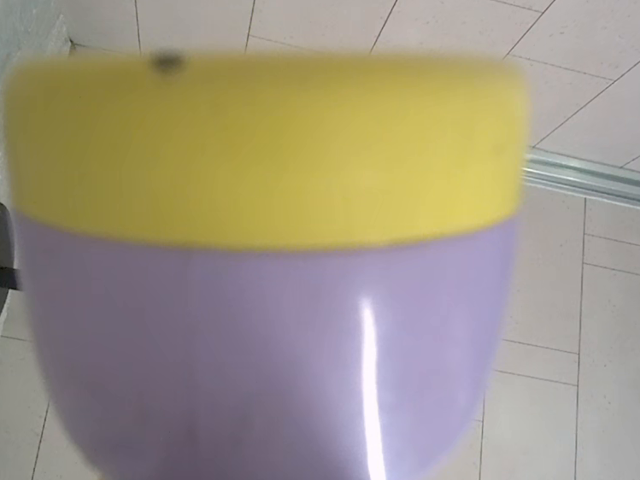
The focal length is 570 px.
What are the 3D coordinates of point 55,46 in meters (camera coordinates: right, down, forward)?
(-0.261, -0.175, 0.544)

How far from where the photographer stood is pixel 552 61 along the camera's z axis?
0.617 m

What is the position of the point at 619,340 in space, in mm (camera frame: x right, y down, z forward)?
(374, 123, 769)

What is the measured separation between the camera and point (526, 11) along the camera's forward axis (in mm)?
559

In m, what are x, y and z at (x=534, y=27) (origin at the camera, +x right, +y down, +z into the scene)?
(0.197, -0.185, 0.576)

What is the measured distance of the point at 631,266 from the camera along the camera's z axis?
79.9 centimetres

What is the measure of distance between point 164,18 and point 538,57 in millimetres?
384

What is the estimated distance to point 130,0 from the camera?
0.576m

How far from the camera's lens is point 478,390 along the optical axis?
0.226 feet

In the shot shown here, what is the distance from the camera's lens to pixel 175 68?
0.053 m

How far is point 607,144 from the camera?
0.745 metres

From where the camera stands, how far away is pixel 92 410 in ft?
0.190

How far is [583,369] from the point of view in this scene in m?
0.746

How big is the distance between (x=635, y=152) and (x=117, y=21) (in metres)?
0.631
